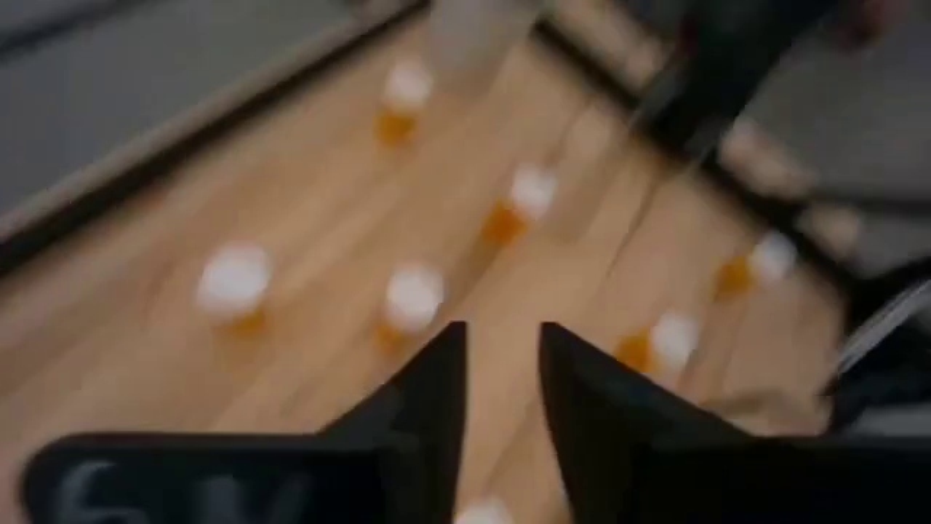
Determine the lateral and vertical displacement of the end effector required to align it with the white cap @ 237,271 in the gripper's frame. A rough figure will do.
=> left by 0.18 m, down by 0.06 m
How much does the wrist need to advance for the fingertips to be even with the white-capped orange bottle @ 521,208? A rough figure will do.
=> about 0.36 m
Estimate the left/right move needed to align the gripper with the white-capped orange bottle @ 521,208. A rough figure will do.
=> right by 0.04 m
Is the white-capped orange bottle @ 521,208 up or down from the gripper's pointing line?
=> down
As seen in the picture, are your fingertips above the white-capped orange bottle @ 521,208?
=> no
